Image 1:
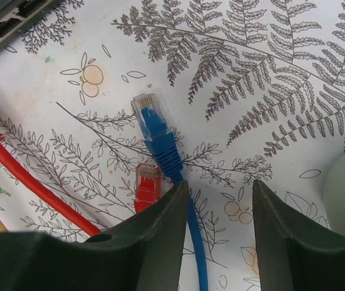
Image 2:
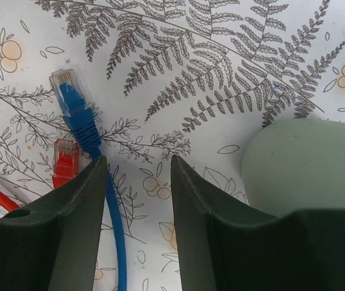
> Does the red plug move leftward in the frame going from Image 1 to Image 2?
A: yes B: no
A: yes
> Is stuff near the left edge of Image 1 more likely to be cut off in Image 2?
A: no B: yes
B: yes
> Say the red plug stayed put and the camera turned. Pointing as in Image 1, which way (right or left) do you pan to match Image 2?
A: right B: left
A: right
